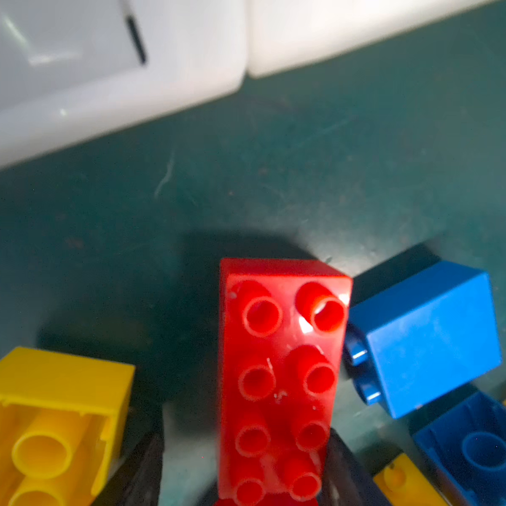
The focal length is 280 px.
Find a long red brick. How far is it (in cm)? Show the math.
Position in the image: (281, 376)
Opposite edges: (219, 382), (337, 383)
Apparent size = sqrt((337 - 219)^2 + (383 - 382)^2) = 118 px
True size ≈ 3.0 cm
Depth = focal length * true size / apparent size = 280 * 3.0 / 118 = 7.1 cm
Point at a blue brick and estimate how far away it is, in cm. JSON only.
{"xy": [426, 342], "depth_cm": 8.4}
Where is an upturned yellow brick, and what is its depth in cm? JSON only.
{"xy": [41, 429], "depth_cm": 6.2}
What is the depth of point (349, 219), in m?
0.087
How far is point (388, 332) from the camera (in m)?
0.082
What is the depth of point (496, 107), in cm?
8.4
